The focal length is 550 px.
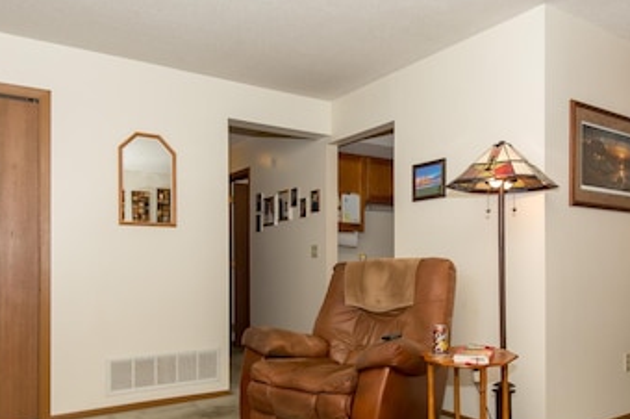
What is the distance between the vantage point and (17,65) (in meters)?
3.63

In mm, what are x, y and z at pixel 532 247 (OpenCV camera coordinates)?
(1217, 219, 3019)

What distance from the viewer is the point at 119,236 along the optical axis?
3.85 metres

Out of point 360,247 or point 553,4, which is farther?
point 360,247

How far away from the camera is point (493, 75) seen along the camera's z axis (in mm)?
3334

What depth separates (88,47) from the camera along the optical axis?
3800 millimetres

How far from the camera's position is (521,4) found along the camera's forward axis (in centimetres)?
307

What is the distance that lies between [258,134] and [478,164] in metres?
3.24

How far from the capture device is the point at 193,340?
408 centimetres

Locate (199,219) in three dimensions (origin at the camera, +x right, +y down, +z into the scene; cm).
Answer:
(-86, 9, 420)

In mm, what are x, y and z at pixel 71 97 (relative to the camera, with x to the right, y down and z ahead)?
(-1590, -713, 3781)

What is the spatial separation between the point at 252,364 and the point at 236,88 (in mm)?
2401

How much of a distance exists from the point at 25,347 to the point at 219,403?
4.38 feet

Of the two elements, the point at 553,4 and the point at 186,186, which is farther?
the point at 186,186

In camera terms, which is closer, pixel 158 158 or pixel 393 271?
pixel 393 271

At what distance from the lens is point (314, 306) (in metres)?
4.93

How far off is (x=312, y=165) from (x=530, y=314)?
2.61 meters

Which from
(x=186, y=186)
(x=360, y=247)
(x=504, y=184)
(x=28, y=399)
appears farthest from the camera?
(x=360, y=247)

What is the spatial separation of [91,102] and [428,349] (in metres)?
2.75

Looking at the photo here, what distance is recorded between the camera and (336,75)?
4250mm

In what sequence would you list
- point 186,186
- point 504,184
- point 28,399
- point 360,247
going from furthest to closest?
1. point 360,247
2. point 186,186
3. point 28,399
4. point 504,184

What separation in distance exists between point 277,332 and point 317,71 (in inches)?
81.3

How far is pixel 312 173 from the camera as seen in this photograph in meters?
5.06
